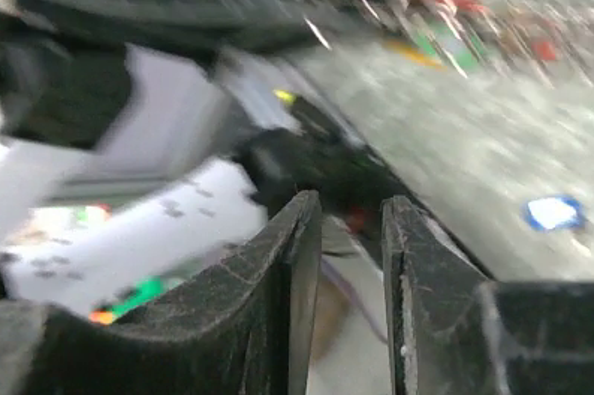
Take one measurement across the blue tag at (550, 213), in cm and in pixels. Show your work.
Actual span ~ 5.0 cm
Edge pixels: (524, 216), (582, 210)
Span in pixels = sqrt((582 - 524)**2 + (216 - 210)**2) = 58 px
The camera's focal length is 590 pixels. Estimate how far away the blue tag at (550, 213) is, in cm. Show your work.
Depth = focal length * actual span / span in pixels = 590 * 5.0 / 58 = 50.9 cm
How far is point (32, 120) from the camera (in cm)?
30.3
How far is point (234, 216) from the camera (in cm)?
50.6
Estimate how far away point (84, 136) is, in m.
0.328
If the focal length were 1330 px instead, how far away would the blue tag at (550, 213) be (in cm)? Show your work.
Depth = focal length * actual span / span in pixels = 1330 * 5.0 / 58 = 114.7 cm
